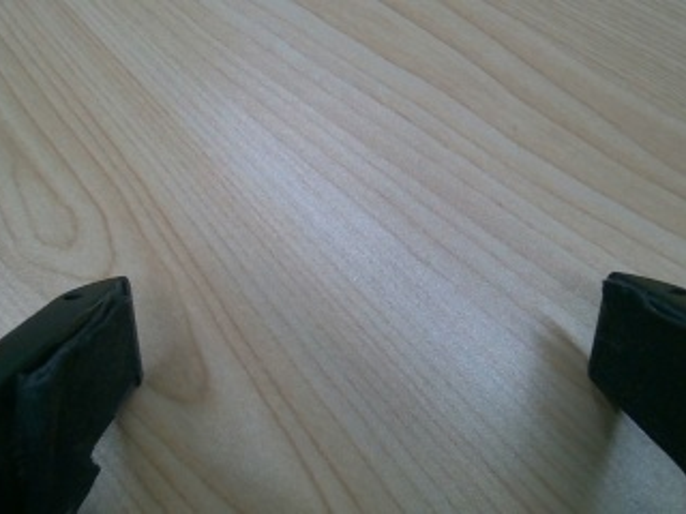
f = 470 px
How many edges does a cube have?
A cube has twelve edges.
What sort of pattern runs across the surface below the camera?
Wavy wood grain lines
What is the range offset of pixel (569, 118) behind pixel (155, 281)? Reply in plain English.
Close to 1.1 inches.
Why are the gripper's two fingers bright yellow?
They aren't yellow; both fingers are very dark, close to black.
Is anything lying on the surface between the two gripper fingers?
No, there is only bare surface between the two fingers.
